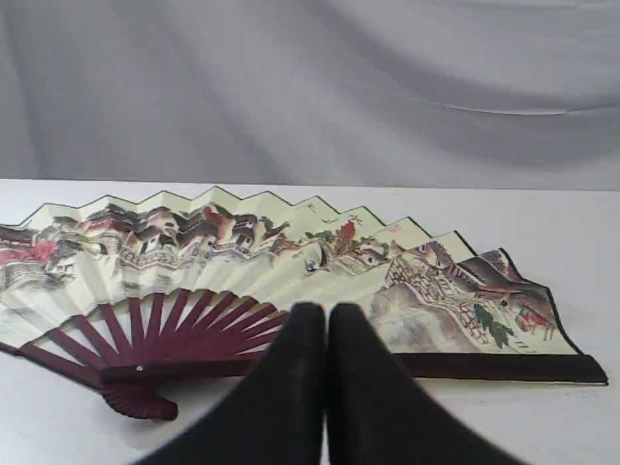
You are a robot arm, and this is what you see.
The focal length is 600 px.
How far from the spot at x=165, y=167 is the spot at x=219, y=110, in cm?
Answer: Estimated: 20.9 centimeters.
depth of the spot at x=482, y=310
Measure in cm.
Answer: 45.8 centimeters.
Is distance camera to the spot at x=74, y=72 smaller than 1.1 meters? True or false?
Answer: false
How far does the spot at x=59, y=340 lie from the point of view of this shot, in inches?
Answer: 17.7 inches from the camera.
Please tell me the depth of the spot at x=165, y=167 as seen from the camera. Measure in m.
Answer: It's 1.563 meters away.
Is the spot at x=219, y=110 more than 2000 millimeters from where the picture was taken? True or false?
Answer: false
